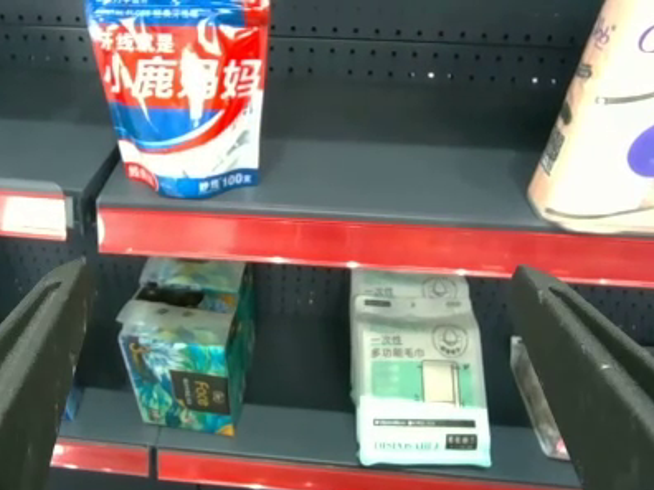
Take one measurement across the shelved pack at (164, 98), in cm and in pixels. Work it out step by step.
True size ≈ 12.8 cm
Edge pixels: (108, 98), (261, 98)
Apparent size = 261 - 108 = 153 px
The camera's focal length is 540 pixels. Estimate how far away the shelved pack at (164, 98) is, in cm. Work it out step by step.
Distance from the camera = focal length · true size / apparent size = 540 · 12.8 / 153 = 45.2 cm
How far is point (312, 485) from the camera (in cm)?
70.2
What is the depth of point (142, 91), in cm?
43.6
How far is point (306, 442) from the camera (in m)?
0.720
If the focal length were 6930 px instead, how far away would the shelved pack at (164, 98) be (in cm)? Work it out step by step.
Distance from the camera = focal length · true size / apparent size = 6930 · 12.8 / 153 = 579.8 cm
